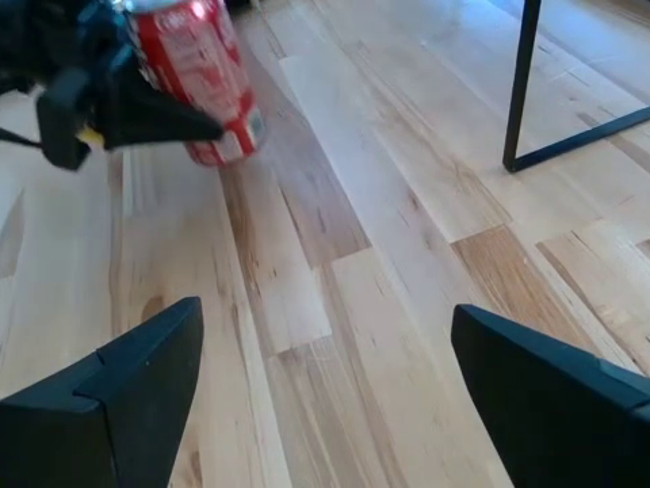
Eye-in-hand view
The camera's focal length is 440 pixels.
end effector tip to the red can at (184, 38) distance = 21 centimeters
